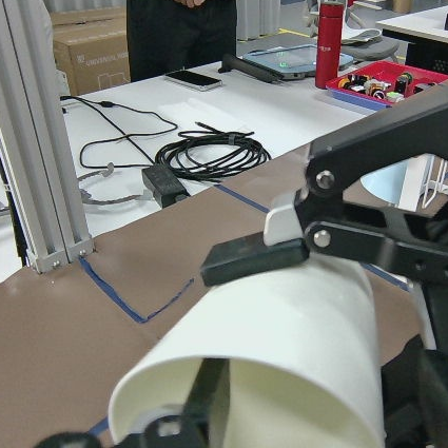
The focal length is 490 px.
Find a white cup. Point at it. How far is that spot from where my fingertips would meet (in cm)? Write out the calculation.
Where the fingertips would meet: at (331, 372), depth: about 16.0 cm
White cup: at (294, 329), depth: about 13.2 cm
Forward = object depth - fingertip depth = 13.2 - 16.0 = -2.8 cm
Right of the fingertips: about -1.2 cm
Down from the fingertips: about -2.2 cm
Distance = sqrt(forward^2 + right^2 + down^2) = sqrt((-2.8)^2 + (-1.2)^2 + (-2.2)^2) = 3.8 cm
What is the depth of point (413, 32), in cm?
201.7
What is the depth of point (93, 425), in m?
0.41
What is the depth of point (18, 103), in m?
0.46
